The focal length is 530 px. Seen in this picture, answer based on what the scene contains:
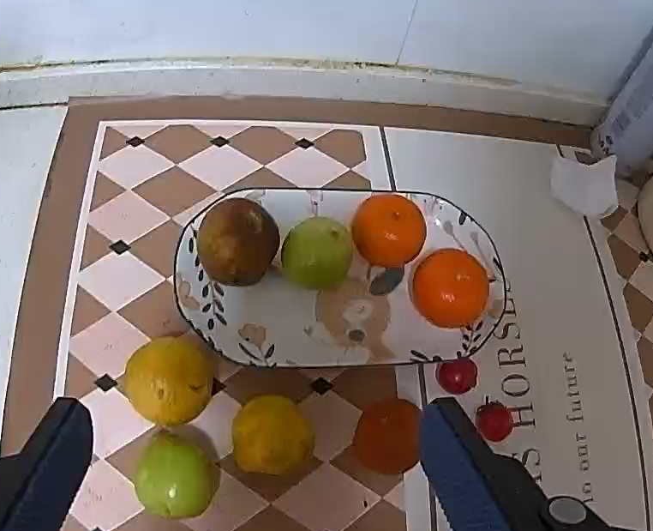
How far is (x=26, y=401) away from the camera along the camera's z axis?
0.352m

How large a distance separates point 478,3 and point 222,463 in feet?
1.549

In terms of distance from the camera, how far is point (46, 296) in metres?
0.395

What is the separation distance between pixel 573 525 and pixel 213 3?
481mm

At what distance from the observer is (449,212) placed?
0.472m

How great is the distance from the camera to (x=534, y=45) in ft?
1.660

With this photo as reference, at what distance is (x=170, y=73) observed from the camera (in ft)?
1.596

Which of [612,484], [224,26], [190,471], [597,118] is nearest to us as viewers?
[190,471]

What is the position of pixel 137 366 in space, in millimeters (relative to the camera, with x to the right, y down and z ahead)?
(-126, 69, 334)

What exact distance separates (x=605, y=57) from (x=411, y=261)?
0.354m

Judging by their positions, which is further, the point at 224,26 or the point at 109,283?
the point at 224,26

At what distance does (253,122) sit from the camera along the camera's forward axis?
51.8 centimetres

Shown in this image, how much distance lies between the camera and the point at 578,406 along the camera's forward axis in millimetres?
432

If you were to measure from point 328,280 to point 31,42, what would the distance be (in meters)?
0.376

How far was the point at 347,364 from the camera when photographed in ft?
1.269

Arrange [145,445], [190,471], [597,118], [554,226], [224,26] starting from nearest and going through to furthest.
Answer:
[190,471]
[145,445]
[224,26]
[554,226]
[597,118]

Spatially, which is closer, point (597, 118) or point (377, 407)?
point (377, 407)

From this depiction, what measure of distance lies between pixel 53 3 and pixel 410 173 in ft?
1.267

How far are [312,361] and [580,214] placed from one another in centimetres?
35.5

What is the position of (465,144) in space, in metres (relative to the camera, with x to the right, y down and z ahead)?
(0.155, -0.131, 0.554)

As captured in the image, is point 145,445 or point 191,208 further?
point 191,208

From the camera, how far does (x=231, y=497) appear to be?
35.2 centimetres

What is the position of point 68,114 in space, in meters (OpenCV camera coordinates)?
(-0.268, -0.160, 0.487)
